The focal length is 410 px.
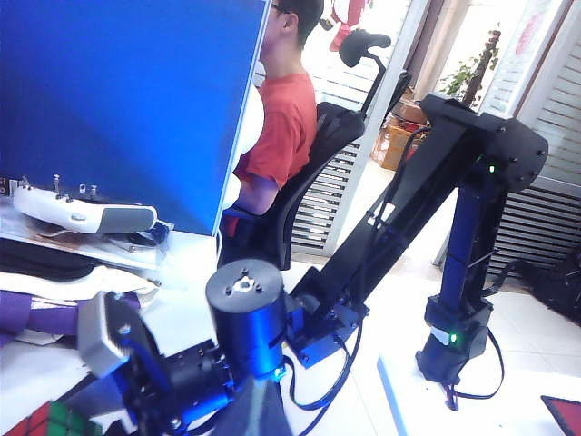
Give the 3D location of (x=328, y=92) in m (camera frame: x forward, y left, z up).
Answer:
(2.050, -0.148, 0.631)

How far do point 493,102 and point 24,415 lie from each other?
3.06 m

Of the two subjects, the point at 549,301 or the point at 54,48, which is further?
the point at 549,301

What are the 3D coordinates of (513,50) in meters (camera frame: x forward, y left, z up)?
(2.693, -1.398, 1.097)

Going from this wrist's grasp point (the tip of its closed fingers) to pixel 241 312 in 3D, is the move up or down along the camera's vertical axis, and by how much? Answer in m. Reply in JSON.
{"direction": "down", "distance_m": 0.033}

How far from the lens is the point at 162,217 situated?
0.79m

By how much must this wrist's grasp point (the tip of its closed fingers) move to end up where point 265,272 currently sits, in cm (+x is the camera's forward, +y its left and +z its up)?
(25.4, 1.9, -0.8)

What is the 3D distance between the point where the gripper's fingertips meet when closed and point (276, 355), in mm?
262

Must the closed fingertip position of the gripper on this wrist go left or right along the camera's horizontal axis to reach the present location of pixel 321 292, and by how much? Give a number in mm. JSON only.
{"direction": "right", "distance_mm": 33}

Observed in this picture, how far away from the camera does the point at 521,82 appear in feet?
8.39

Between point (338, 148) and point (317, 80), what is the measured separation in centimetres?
75.4

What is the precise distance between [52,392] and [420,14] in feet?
7.05

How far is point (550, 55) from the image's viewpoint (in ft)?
7.96

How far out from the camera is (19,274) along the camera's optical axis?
1.696ft

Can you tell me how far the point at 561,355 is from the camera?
92.63 inches

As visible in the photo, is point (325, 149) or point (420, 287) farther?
point (420, 287)

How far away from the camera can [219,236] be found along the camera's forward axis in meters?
0.86

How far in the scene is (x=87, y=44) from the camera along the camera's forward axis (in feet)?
2.11

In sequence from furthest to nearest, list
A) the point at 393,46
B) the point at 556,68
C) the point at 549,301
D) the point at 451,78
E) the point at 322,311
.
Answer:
1. the point at 451,78
2. the point at 549,301
3. the point at 556,68
4. the point at 393,46
5. the point at 322,311

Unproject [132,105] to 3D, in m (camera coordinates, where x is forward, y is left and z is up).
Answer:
(0.693, 0.277, 0.190)

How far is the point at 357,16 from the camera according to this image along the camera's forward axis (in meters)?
1.93

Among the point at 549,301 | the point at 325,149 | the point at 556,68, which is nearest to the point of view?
the point at 325,149

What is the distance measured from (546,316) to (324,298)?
2.92m

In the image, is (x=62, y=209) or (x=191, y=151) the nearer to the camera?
(x=62, y=209)

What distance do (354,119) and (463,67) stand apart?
2.31 m

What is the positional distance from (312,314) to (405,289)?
2.21 metres

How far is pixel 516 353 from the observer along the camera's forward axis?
2.24 metres
